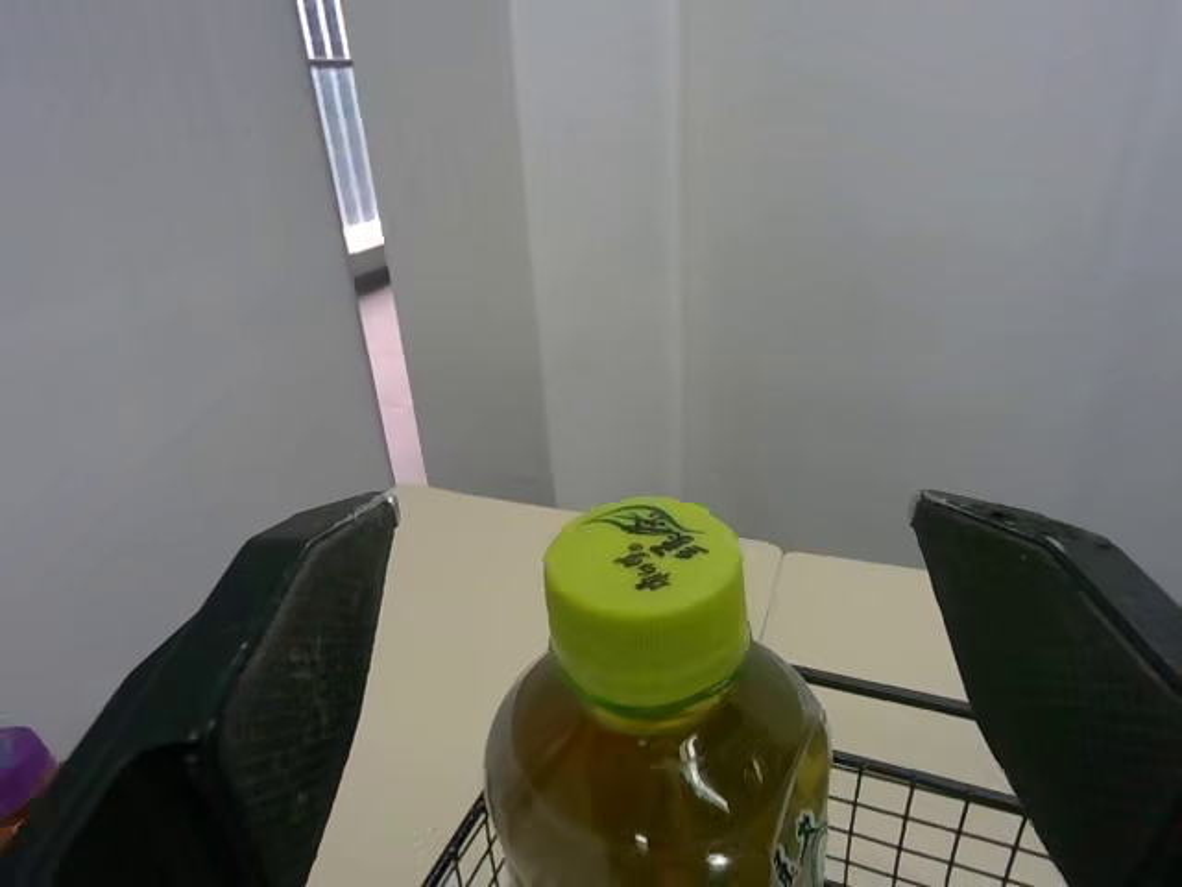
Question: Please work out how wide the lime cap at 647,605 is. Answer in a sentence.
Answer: The lime cap at 647,605 is approximately 2.8 centimetres in width.

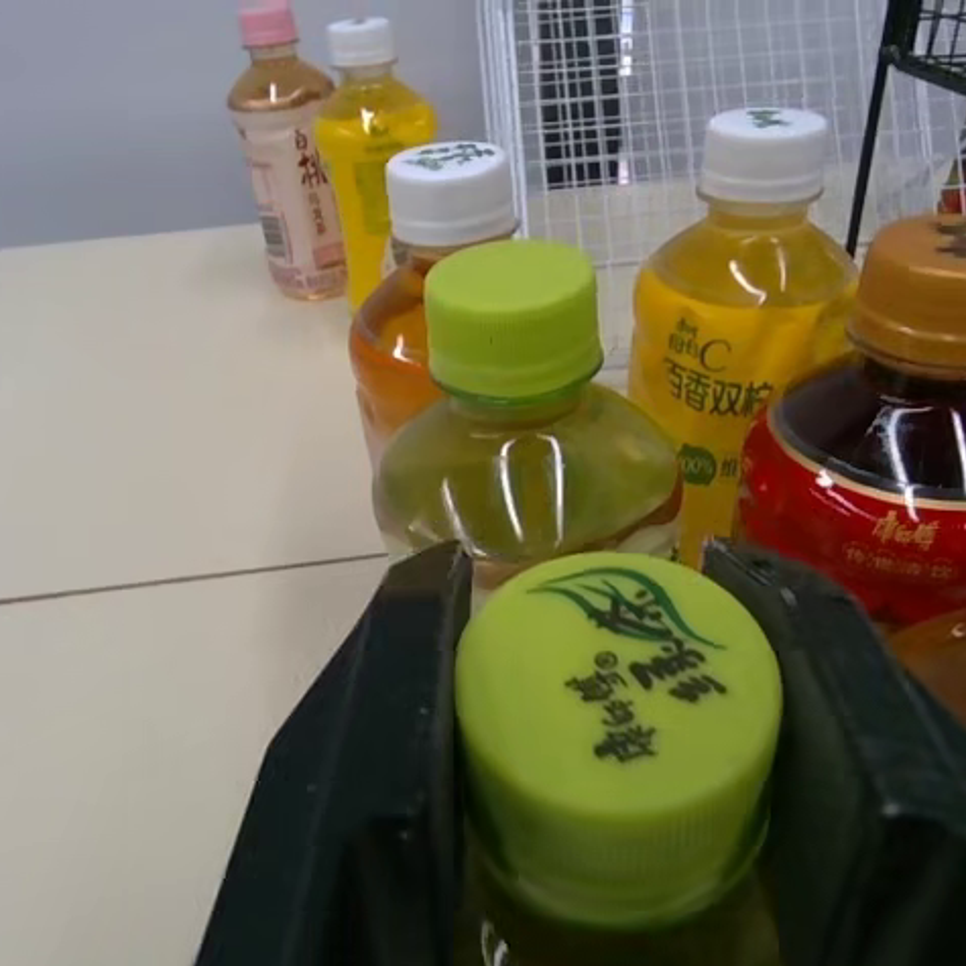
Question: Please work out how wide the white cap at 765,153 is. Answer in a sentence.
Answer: The white cap at 765,153 is approximately 2.8 centimetres in width.

